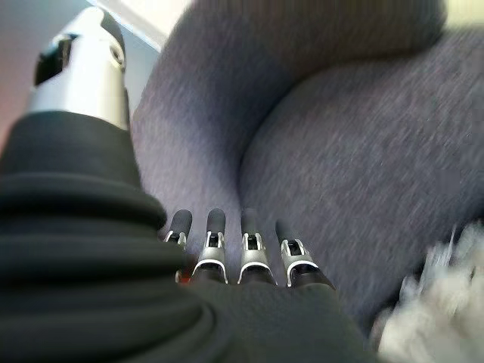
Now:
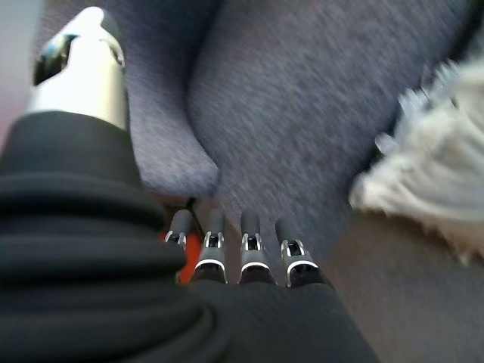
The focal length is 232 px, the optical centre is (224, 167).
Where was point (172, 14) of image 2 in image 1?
[241, 104]
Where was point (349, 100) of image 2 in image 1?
[381, 236]
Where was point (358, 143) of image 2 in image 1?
[386, 278]
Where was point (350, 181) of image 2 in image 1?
[377, 310]
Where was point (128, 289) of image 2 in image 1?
on the gripper
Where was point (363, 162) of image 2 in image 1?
[391, 296]
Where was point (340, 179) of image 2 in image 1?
[367, 306]
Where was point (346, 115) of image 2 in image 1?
[378, 248]
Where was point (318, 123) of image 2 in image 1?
[351, 246]
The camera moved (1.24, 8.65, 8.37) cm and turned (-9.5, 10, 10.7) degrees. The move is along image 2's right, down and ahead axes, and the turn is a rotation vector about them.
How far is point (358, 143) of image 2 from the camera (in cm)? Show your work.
Same point in image 1: (386, 278)
Lens distortion: small
With the camera's turn undone = (386, 278) rotated by (9.5, -10, -10.7) degrees = (337, 202)
Shift in y = 202 - 143 = 59 px
Pixels from centre = 202 - 167 = 35 px
Depth = (focal length * move down - pixels from centre * move ahead) / shift = (232 * 8.65 - 35 * 8.37) / 59 = (2006.8 - 292.95) / 59 = 1713.85 / 59 = 29.0 cm
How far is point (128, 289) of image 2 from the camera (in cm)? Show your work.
Same point in image 1: it moves with the camera, so can't triangulate
Depth by eye: about 4.9 cm
